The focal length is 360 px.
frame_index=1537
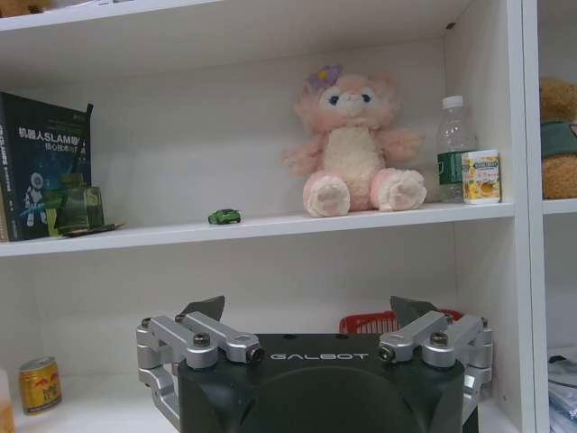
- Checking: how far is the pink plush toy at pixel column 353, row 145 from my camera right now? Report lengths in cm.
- 60.9 cm
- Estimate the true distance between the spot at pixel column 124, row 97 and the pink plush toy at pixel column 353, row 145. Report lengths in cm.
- 51.8 cm
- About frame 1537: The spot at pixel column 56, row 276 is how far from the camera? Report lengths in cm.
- 82.5 cm
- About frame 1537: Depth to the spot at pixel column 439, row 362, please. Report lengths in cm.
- 13.9 cm
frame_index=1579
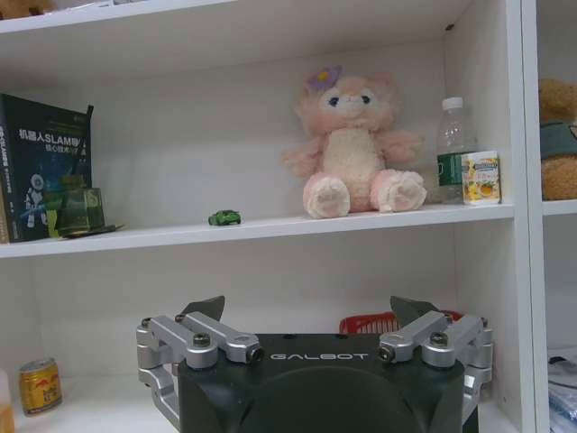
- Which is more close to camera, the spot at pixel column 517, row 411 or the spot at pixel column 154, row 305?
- the spot at pixel column 517, row 411
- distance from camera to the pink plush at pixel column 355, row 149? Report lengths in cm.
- 60.8 cm
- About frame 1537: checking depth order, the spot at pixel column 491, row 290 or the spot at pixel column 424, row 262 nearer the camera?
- the spot at pixel column 491, row 290
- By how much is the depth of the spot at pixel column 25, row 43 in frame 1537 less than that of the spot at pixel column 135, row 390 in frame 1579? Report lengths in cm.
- 17.7 cm
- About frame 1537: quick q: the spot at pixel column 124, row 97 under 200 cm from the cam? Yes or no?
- yes
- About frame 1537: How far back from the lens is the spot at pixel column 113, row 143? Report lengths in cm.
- 78.5 cm
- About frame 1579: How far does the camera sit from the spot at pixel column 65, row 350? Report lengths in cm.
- 84.0 cm
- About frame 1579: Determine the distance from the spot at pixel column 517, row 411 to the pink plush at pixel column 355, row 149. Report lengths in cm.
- 47.9 cm
